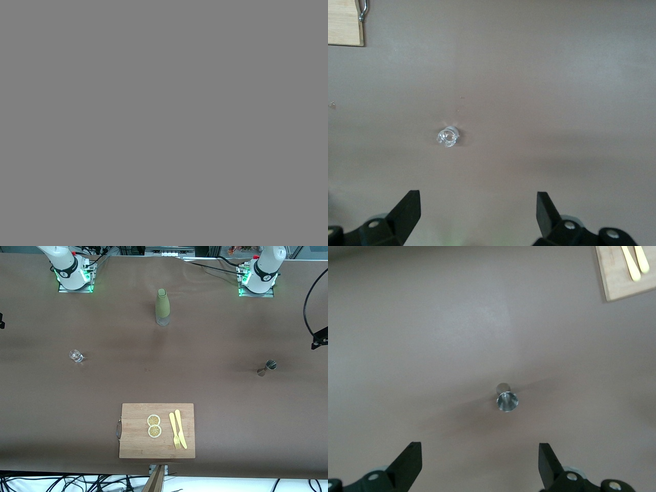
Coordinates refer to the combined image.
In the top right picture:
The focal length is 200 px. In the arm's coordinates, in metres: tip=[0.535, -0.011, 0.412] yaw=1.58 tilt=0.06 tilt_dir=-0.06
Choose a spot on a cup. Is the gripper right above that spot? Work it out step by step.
Cup: pixel (447, 137)
Going straight down, the gripper lands at: (488, 119)
Offset right in the picture ≈ -0.121 m
Offset up in the picture ≈ -0.051 m
Picture right, in the arm's axes = (cos(yaw), sin(yaw)) = (cos(1.58), sin(1.58)) = (-0.009, 1.000)
Picture up, in the arm's axes = (-sin(yaw), cos(yaw)) = (-1.000, -0.009)
Move = offset right × picture right + offset up × picture up = -0.121 × (-0.009, 1.000) + (-0.051) × (-1.000, -0.009) = (0.052, -0.121) m
Goal = tip + move = (0.535, -0.011) + (0.052, -0.121) = (0.587, -0.132) m
Distance to move = √(0.052² + (-0.121)²) = 0.132 m
Lined up (within 0.02 m)? 0.132 ≥ 0.02, so no
